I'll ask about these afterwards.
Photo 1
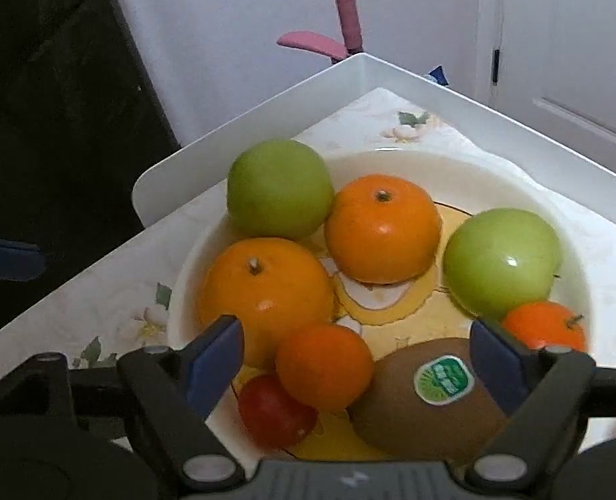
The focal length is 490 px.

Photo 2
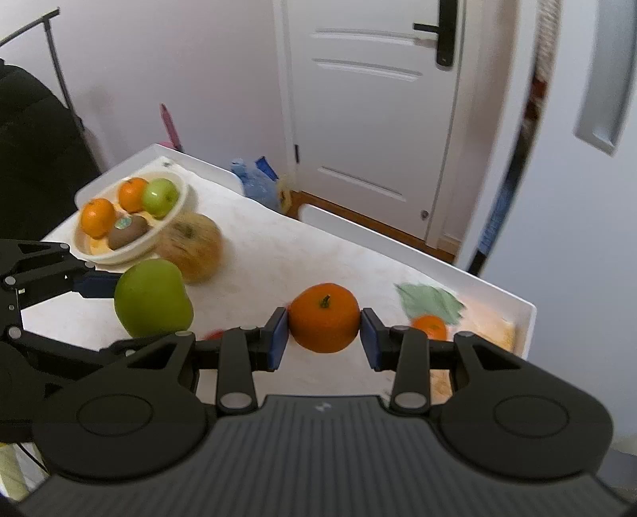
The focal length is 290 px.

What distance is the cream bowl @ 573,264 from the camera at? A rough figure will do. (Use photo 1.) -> 0.21 m.
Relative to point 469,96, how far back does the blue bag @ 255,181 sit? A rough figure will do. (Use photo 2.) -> 0.23 m.
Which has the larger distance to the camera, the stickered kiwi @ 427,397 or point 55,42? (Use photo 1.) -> Point 55,42.
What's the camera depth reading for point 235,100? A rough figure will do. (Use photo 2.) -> 1.13 m.
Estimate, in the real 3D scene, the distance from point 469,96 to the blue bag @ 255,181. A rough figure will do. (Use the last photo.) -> 0.84 m.
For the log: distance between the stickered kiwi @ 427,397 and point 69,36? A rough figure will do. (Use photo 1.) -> 0.54 m.
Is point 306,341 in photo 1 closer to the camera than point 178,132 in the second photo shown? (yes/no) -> Yes.
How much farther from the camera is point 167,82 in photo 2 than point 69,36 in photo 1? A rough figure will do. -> 0.35 m.
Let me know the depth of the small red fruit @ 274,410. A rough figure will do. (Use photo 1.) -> 0.19 m.
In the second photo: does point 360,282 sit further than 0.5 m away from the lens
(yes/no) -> No.
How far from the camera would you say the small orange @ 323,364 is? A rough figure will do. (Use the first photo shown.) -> 0.18 m.
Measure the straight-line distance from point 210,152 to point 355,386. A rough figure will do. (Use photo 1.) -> 0.19 m.
